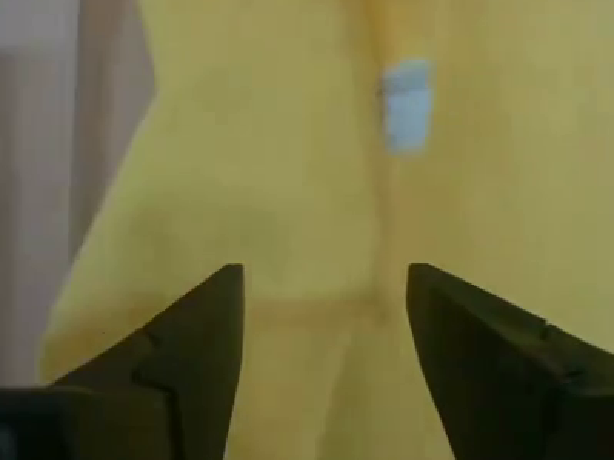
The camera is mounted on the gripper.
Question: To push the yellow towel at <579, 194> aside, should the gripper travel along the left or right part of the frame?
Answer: Right.

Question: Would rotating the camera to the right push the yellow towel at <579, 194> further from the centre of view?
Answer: No.

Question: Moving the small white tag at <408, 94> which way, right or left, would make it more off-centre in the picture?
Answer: Right.

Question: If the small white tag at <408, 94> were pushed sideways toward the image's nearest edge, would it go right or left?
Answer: Right.

